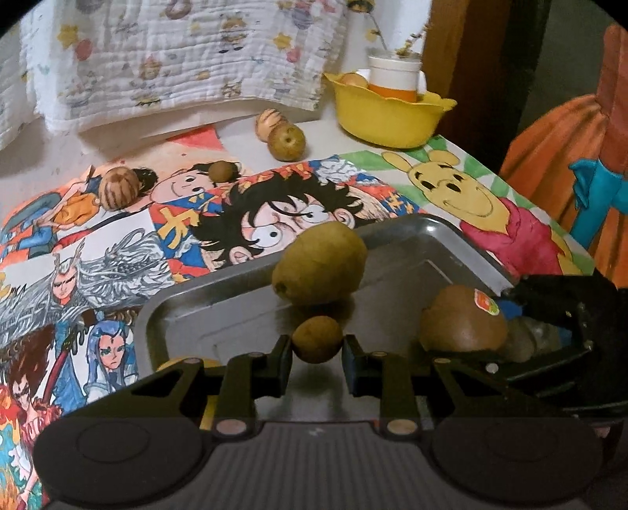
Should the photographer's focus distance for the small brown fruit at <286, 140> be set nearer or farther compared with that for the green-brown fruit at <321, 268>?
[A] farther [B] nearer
A
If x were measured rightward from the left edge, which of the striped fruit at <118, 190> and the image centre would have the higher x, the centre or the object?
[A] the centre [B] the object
A
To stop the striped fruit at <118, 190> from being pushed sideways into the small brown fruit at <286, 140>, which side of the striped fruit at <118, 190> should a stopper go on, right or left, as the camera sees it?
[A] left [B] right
B
